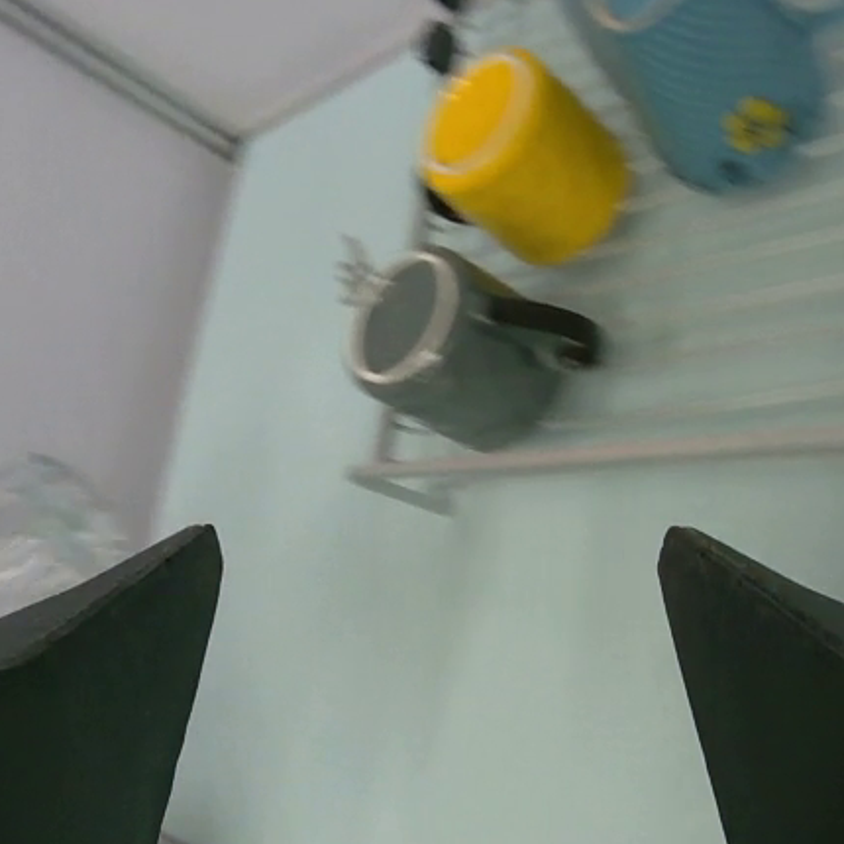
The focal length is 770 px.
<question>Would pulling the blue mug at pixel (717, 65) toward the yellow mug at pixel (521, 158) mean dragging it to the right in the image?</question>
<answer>no</answer>
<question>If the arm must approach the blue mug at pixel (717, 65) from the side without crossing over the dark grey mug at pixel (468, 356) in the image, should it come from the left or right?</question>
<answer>right</answer>
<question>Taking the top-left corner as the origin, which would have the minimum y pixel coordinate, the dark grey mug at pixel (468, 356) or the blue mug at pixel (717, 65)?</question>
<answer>the blue mug</answer>
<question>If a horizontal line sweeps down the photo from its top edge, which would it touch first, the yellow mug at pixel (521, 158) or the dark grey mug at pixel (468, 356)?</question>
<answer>the yellow mug</answer>
